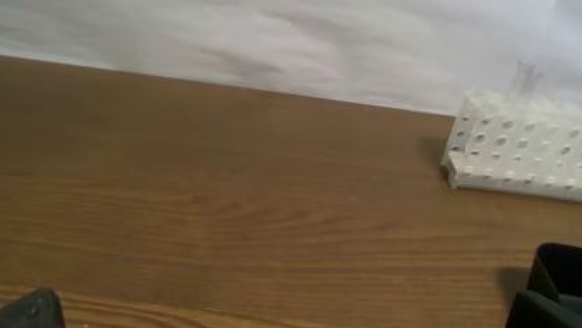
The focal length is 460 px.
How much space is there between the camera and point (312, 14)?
1.912ft

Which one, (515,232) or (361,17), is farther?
(361,17)

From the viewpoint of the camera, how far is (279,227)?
393 mm

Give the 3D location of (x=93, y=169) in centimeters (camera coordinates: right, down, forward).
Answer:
(-18.8, 0.5, 43.0)

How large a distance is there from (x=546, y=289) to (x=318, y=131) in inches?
11.74

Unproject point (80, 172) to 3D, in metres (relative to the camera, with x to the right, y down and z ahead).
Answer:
(-0.197, 0.008, 0.423)

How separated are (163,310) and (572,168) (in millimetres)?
412

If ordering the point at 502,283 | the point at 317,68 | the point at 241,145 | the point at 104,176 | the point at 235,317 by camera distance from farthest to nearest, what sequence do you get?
the point at 317,68 → the point at 241,145 → the point at 104,176 → the point at 502,283 → the point at 235,317

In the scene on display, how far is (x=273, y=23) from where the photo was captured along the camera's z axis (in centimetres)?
59.2

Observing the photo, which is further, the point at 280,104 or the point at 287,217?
the point at 280,104

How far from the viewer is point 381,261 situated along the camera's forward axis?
37.4 centimetres

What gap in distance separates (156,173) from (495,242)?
1.048 feet

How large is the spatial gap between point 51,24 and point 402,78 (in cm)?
48.5

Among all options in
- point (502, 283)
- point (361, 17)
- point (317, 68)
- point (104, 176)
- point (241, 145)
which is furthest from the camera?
point (317, 68)

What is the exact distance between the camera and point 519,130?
17.44 inches

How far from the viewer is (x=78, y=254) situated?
0.338 m

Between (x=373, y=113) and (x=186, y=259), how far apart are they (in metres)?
0.361

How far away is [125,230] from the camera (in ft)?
1.197

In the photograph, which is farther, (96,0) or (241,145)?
(96,0)

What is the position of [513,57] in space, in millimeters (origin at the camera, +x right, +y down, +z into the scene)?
(293, -141, 599)

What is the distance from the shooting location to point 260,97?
0.615 metres

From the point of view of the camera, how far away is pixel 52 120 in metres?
0.498

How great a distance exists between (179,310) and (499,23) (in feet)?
1.691
